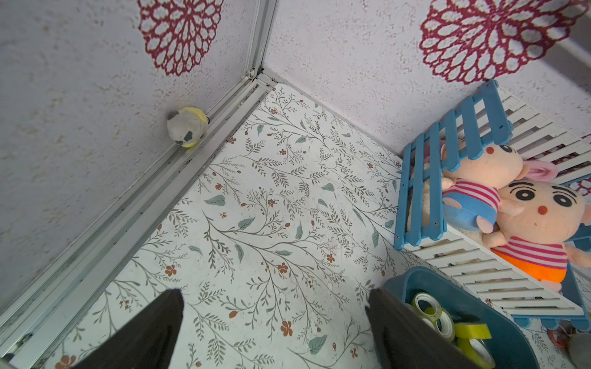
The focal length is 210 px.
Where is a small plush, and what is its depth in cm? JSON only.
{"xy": [187, 122], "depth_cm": 36.0}
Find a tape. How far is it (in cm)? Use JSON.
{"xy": [475, 331], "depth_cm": 34.0}
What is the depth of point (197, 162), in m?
0.376
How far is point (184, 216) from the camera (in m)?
0.319
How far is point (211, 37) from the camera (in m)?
0.360
